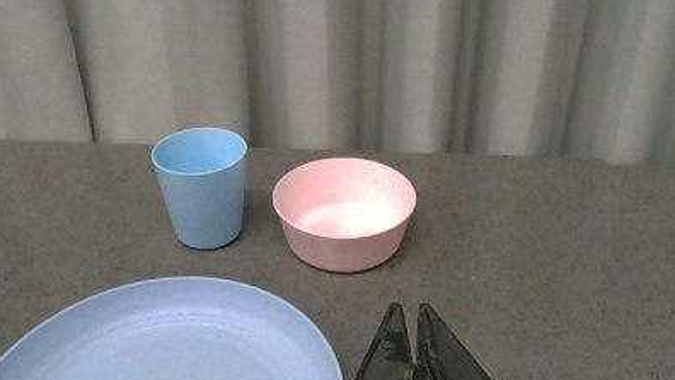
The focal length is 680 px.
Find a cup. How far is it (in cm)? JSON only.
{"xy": [208, 195], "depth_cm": 54.0}
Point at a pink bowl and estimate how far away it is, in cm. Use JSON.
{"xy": [345, 210], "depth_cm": 62.0}
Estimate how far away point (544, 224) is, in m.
0.609
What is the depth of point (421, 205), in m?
0.639
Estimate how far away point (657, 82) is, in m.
0.669
